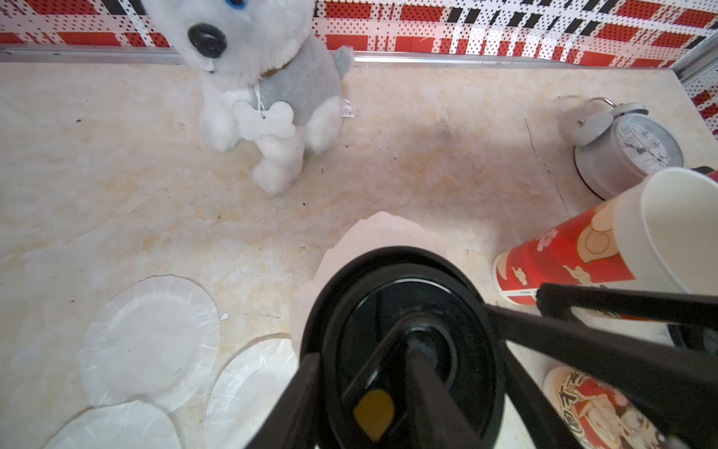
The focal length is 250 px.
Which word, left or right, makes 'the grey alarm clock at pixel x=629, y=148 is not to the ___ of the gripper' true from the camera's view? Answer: left
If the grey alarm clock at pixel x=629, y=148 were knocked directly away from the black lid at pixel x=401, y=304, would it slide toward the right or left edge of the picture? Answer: right
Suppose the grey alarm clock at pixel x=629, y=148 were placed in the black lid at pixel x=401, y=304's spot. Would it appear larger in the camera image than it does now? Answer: yes
